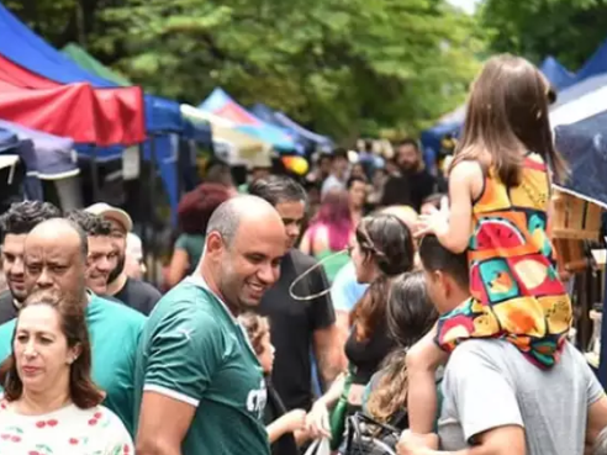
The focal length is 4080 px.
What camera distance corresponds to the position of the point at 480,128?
38.1 feet

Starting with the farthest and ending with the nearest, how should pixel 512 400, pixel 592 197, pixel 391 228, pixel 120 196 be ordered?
pixel 120 196
pixel 592 197
pixel 391 228
pixel 512 400

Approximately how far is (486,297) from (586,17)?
225 ft

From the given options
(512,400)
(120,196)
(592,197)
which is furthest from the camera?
(120,196)

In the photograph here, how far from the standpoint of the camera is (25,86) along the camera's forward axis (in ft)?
119

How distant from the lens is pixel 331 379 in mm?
18358

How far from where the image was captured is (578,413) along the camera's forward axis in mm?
11402

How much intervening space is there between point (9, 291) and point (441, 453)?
14.1ft

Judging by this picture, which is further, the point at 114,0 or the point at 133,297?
the point at 114,0

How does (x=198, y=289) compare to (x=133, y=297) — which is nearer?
(x=198, y=289)

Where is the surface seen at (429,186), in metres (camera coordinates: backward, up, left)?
(-45.83, 0.46, -1.42)

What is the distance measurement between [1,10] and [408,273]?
28590 mm

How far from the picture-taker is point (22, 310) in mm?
12023

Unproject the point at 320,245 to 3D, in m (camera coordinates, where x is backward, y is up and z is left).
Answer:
(-32.39, -0.15, -0.13)

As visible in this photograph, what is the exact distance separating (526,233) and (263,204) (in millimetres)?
768

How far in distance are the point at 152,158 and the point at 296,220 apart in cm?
3183

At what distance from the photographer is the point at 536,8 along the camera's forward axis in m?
72.5

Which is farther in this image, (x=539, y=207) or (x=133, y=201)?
(x=133, y=201)

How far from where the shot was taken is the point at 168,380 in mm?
11326

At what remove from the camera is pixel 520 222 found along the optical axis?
38.2 ft

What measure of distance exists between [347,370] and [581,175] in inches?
128

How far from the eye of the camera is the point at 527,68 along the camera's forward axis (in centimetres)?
1148

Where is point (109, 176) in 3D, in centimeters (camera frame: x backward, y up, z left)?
(-4588, 57, 219)
